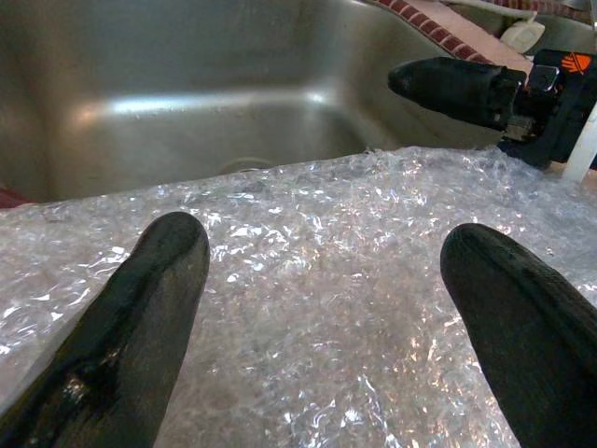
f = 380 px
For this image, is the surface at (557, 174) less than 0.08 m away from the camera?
no
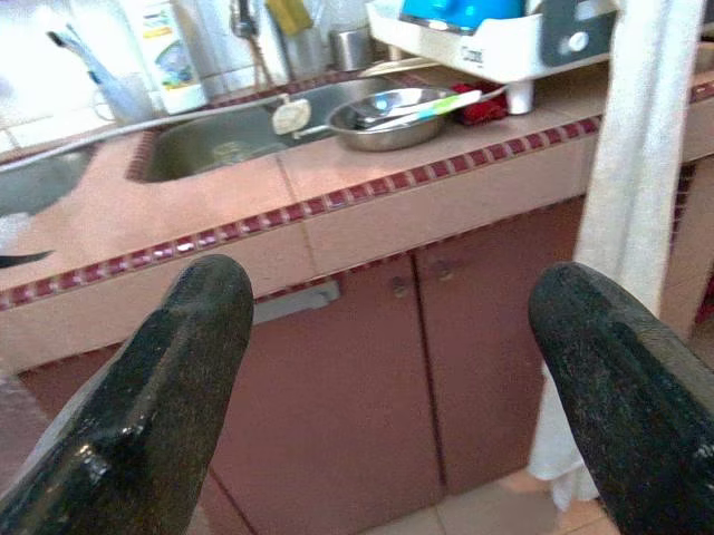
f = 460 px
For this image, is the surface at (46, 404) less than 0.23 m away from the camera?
no
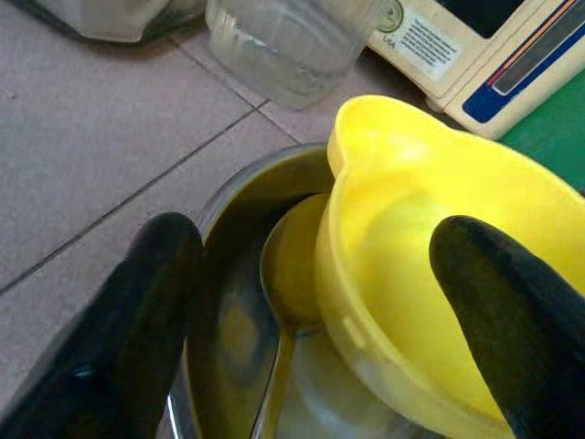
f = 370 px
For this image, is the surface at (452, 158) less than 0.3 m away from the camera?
yes
